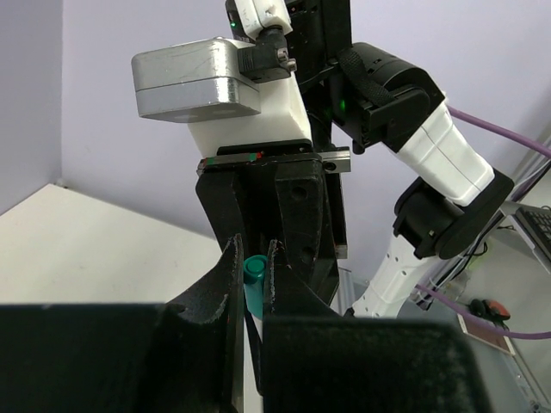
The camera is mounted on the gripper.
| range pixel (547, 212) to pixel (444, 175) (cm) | 58.0 |
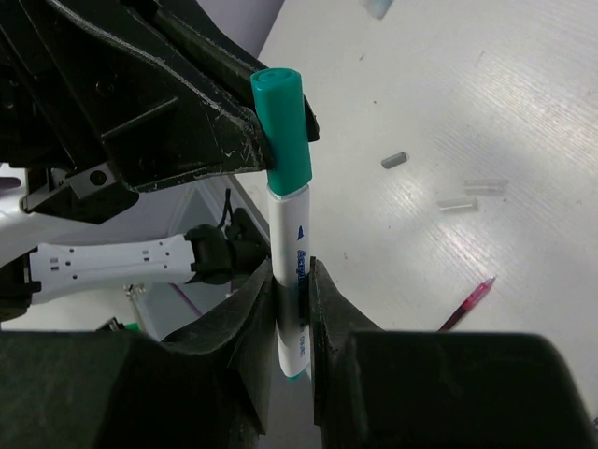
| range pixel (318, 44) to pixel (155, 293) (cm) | 74.2 |
